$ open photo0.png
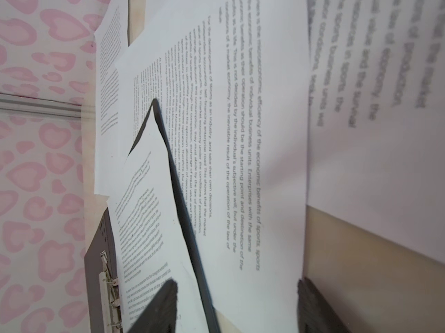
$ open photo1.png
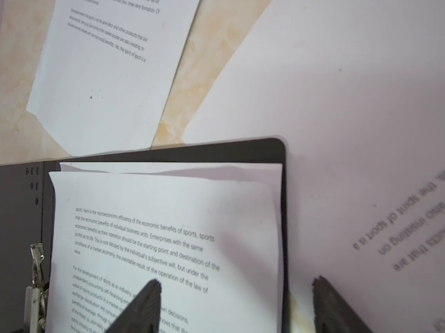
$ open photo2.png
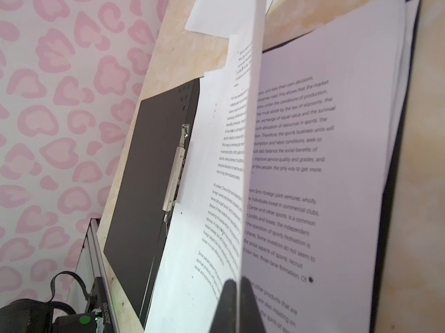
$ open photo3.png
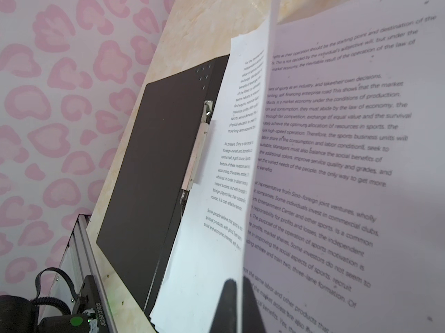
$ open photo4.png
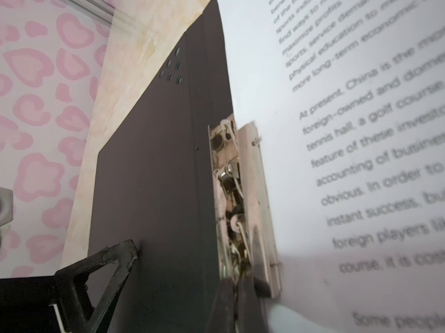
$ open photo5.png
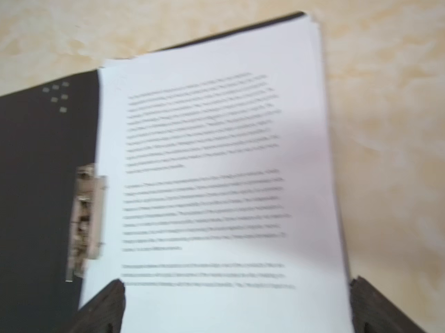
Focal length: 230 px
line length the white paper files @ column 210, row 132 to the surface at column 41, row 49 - 10.6 inches
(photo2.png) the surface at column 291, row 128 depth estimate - 6.8 inches
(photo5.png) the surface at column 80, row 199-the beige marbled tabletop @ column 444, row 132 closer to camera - The beige marbled tabletop @ column 444, row 132
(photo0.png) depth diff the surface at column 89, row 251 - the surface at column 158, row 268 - 11.3 inches
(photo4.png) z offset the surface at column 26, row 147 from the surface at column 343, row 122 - 16.1 inches
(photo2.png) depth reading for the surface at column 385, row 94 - 4.9 inches
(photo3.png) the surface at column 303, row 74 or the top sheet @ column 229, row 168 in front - The surface at column 303, row 74
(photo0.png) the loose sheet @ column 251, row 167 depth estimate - 4.9 inches
